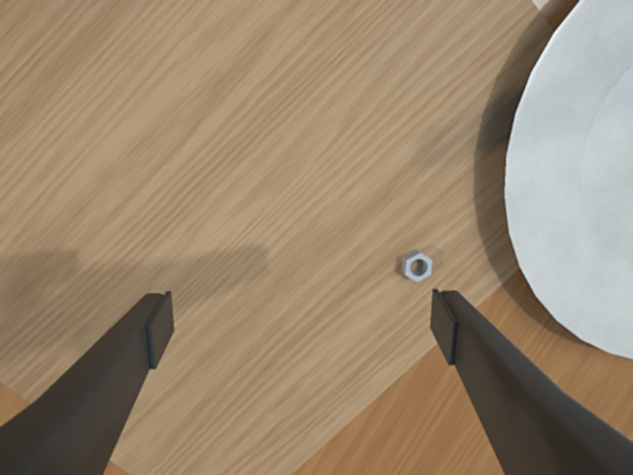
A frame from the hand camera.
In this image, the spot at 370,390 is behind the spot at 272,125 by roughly 4.2 cm.
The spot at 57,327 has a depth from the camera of 26.1 cm.
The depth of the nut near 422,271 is 27.1 cm.
